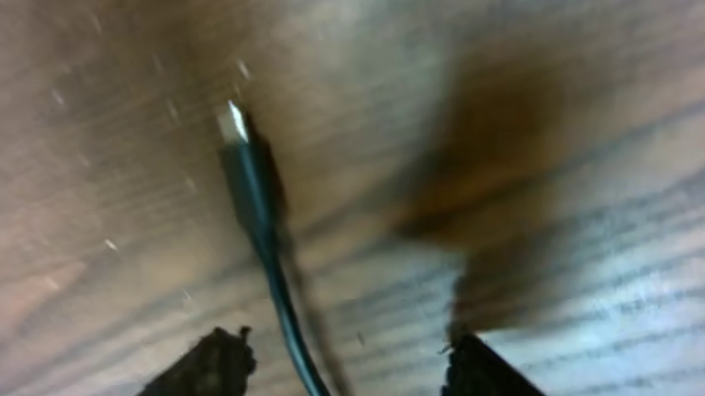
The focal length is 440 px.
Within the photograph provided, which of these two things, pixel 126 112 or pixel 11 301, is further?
pixel 11 301

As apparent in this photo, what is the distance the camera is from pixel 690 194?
8.3 centimetres

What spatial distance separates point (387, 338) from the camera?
112 mm

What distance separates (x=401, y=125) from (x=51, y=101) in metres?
0.093

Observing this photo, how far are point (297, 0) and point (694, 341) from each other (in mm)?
110

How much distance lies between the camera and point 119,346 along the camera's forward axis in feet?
0.463

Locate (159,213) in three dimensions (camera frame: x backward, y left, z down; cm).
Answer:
(-11.8, 5.2, 0.4)

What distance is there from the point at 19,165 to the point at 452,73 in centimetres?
12.3

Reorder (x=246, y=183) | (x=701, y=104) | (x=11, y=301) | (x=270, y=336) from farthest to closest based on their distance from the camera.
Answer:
(x=11, y=301) > (x=270, y=336) > (x=246, y=183) > (x=701, y=104)

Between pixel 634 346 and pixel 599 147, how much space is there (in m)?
0.046

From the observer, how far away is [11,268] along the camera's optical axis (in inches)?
5.59

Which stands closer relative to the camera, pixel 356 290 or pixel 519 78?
pixel 519 78

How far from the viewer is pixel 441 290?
103 millimetres

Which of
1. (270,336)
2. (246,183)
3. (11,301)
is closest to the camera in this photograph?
(246,183)

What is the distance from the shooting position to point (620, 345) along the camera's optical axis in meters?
0.096

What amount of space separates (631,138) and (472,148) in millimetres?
29

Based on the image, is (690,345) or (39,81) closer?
(690,345)

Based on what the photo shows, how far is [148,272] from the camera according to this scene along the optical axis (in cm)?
12.6

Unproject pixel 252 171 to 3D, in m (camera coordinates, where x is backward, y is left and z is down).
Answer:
(-0.099, 0.023, -0.006)

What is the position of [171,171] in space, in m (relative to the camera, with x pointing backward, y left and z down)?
(-0.112, 0.046, -0.007)

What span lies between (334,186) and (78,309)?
100 mm

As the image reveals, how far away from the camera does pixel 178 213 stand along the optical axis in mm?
116

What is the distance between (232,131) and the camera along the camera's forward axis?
10.3 cm
